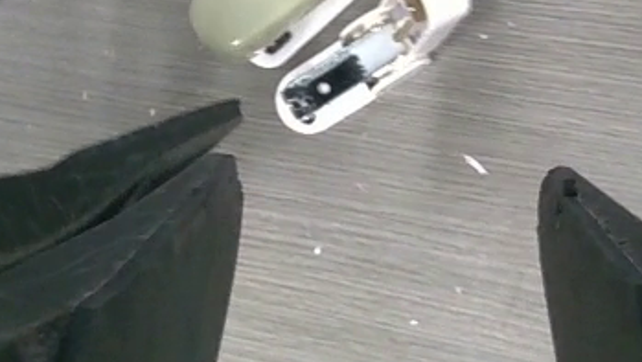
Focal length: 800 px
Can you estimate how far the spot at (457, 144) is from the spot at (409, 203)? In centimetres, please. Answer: 3.1
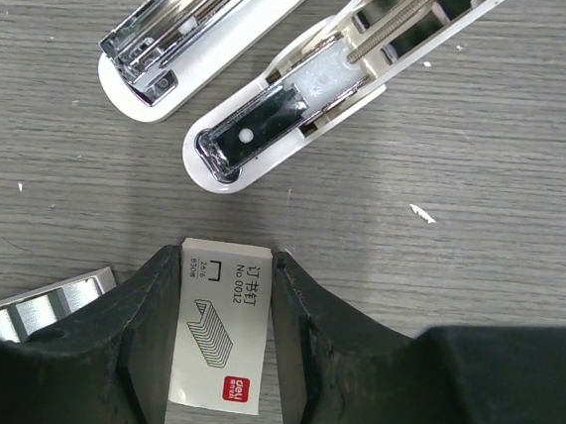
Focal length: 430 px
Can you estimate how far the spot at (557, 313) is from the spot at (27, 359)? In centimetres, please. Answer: 17.3
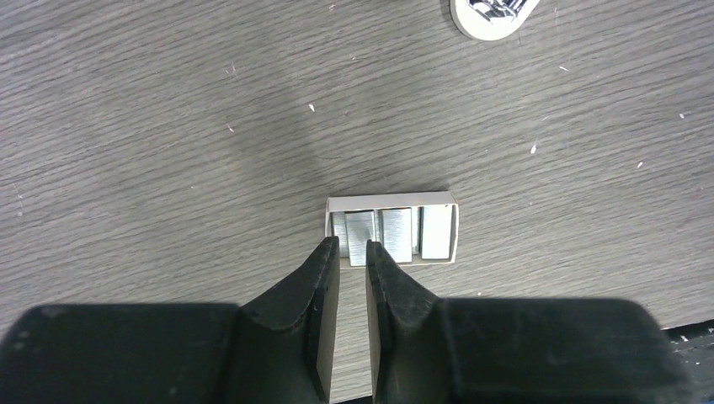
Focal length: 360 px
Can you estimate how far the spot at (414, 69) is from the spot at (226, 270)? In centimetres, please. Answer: 12.7
